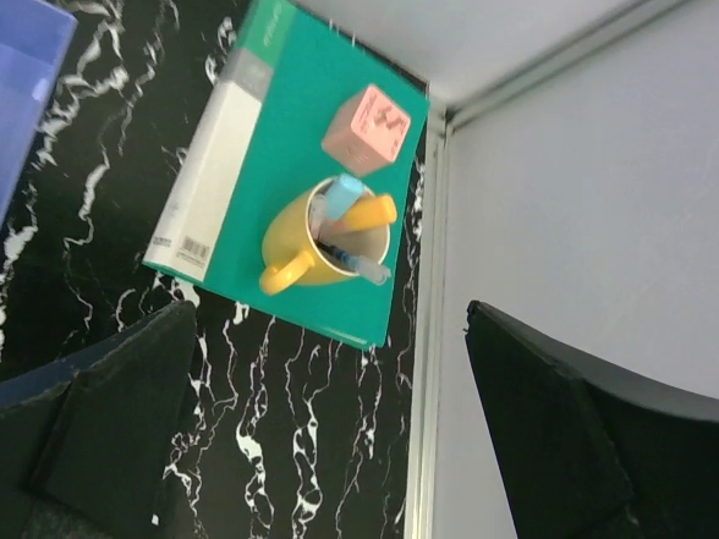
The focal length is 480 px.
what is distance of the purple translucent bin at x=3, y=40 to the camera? ~0.356 m.
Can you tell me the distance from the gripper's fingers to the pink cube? ~0.348 m.
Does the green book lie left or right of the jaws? Left.
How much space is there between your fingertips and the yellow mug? ~0.211 m.
